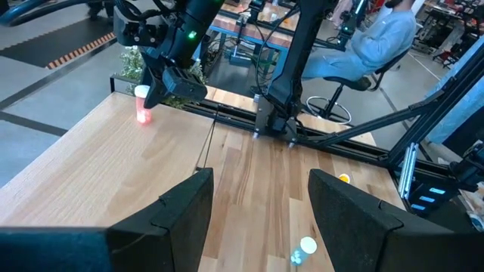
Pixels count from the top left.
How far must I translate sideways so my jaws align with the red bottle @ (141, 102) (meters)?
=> Left 0.174 m
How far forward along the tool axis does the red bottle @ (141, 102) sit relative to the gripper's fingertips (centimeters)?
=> Roughly 28.9 cm
